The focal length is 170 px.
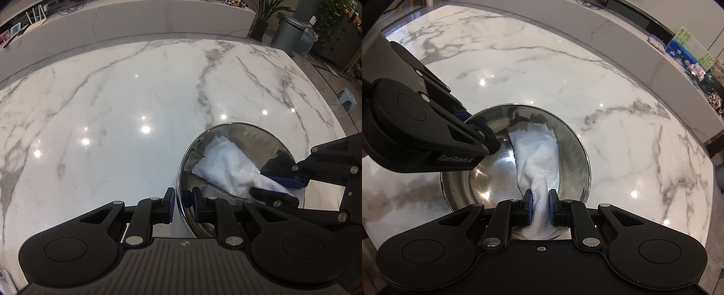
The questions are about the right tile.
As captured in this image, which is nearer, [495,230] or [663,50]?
[495,230]

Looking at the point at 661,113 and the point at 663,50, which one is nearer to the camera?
the point at 661,113

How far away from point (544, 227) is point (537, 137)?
0.273ft

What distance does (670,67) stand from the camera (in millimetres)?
823

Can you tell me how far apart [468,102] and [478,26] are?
290 mm

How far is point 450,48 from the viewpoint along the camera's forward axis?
0.935 feet

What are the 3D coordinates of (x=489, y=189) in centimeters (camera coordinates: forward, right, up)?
(16.2, -5.3, -3.7)

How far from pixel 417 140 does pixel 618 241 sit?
0.289ft

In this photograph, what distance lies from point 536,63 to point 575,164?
0.797 ft

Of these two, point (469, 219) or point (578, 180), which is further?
point (578, 180)

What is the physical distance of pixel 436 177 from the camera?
0.596 ft

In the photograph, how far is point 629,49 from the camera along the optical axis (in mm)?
942

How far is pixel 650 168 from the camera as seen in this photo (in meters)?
0.250

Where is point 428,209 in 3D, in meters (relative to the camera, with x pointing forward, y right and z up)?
(0.163, -0.138, -0.069)

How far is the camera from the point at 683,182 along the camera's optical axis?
256mm

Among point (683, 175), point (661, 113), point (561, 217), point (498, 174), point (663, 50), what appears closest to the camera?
point (561, 217)

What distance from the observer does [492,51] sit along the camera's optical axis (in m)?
0.296

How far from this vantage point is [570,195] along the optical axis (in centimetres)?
14.6

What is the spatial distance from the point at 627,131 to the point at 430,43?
0.492 metres

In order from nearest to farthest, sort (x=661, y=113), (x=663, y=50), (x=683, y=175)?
(x=683, y=175) → (x=661, y=113) → (x=663, y=50)

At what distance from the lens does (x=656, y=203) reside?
0.738 feet

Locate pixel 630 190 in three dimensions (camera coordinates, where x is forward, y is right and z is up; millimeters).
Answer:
(225, 132, -57)

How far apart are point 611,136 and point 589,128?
1.57 inches
